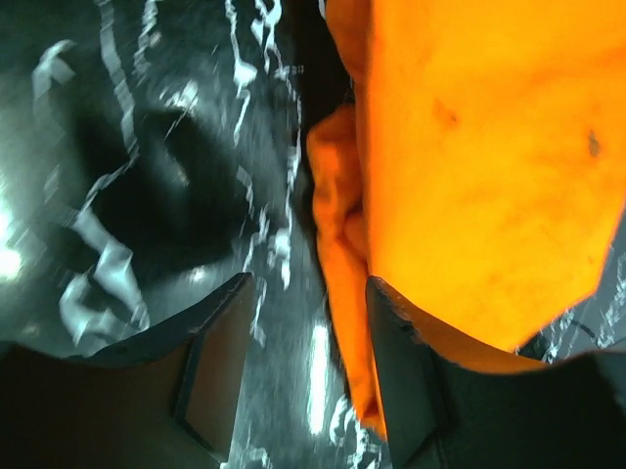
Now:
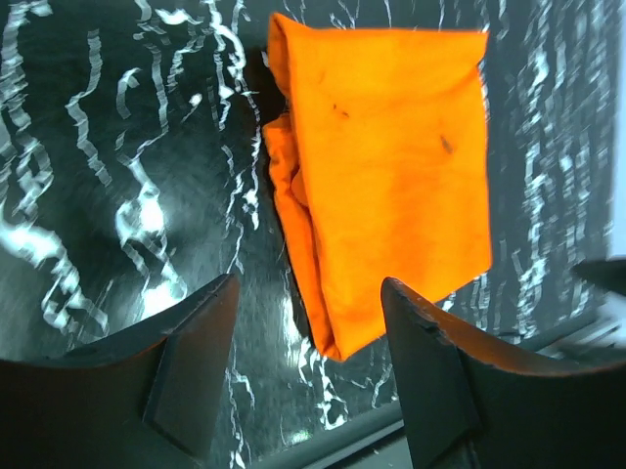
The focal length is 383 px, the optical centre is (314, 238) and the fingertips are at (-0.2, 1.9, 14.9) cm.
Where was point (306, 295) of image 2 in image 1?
[349, 359]
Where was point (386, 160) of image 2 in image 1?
[501, 184]
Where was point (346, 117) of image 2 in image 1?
[453, 124]
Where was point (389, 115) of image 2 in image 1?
[522, 104]
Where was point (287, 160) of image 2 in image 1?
[342, 194]
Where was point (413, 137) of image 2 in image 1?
[549, 137]
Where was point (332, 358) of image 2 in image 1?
[372, 426]
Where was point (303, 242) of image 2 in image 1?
[354, 305]
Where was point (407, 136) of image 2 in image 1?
[541, 137]
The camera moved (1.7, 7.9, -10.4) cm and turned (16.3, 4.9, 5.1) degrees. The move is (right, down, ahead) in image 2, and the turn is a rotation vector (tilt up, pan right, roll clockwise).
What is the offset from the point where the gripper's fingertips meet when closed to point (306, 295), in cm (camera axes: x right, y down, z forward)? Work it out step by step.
Match in image 1: (349, 359)
Lens distortion: small
Corrected for the turn = (349, 359) rotated by (-16.3, -4.9, -5.1) degrees = (336, 491)
Disparity in y = 491 - 295 = 196 px
Pixels from centre = 491 - 238 = 253 px
Depth = (focal length * move down - pixels from centre * move ahead) / disparity = (383 * 7.9 - 253 * (-10.4)) / 196 = (3025.7 - (-2631.2)) / 196 = 5656.9 / 196 = 28.9 cm
Right of the camera = (x - centre x) * depth / focal length = (306 - 314) * 28.9 / 383 = -0.6 cm
Down from the camera = (y - centre y) * depth / focal length = (295 - 238) * 28.9 / 383 = 4.3 cm
Offset = (right, down, depth) - fingertips = (-0.6, 4.3, 28.9) - (-0.2, 1.9, 14.9) = (-0.4, 2.4, 14.0) cm
Between the fingers? no
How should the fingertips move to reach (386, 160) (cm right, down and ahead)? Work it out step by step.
Match in image 1: (501, 184)
Lens distortion: small
Corrected for the turn = (501, 184) rotated by (-16.3, -4.9, -5.1) degrees = (461, 279)
Disparity in y = 279 - 160 = 119 px
Pixels from centre = 279 - 238 = 41 px
Depth = (focal length * move down - pixels from centre * move ahead) / disparity = (383 * 7.9 - 41 * (-10.4)) / 119 = (3025.7 - (-426.4)) / 119 = 3452.1 / 119 = 29.0 cm
Right of the camera = (x - centre x) * depth / focal length = (386 - 314) * 29.0 / 383 = 5.5 cm
Down from the camera = (y - centre y) * depth / focal length = (160 - 238) * 29.0 / 383 = -5.9 cm
Offset = (right, down, depth) - fingertips = (5.5, -5.9, 29.0) - (-0.2, 1.9, 14.9) = (5.7, -7.8, 14.1) cm
Between the fingers? no
